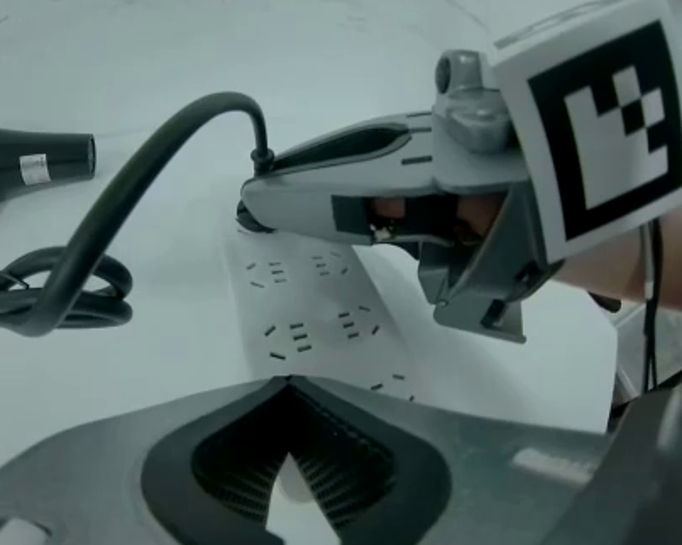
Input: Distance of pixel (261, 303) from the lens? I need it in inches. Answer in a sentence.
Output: The camera is separated from pixel (261, 303) by 5.4 in.
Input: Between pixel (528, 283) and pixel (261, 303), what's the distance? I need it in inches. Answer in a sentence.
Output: The 3D distance between pixel (528, 283) and pixel (261, 303) comes to 5.1 in.
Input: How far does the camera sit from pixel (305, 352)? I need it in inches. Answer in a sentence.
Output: In camera coordinates, pixel (305, 352) has a depth of 5.0 in.
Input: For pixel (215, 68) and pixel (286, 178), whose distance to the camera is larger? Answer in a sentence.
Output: Of pixel (215, 68) and pixel (286, 178), the one farther from the camera is pixel (215, 68).
